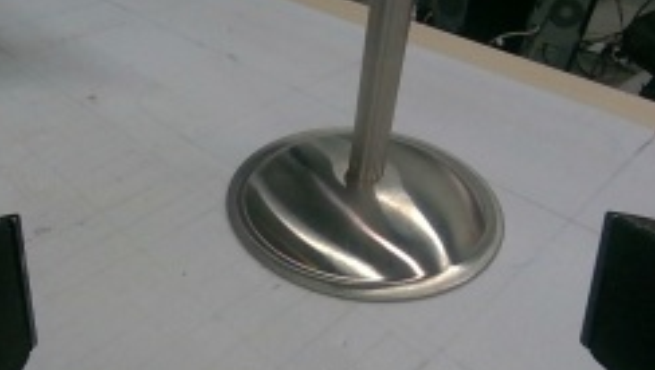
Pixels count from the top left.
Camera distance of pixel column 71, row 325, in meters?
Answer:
0.238m
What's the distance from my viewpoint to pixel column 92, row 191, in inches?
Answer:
12.4in
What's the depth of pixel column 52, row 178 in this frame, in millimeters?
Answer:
322mm
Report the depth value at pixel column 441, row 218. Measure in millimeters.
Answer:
307mm
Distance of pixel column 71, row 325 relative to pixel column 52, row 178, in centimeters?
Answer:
11.7cm
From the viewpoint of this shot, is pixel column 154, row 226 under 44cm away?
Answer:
Yes
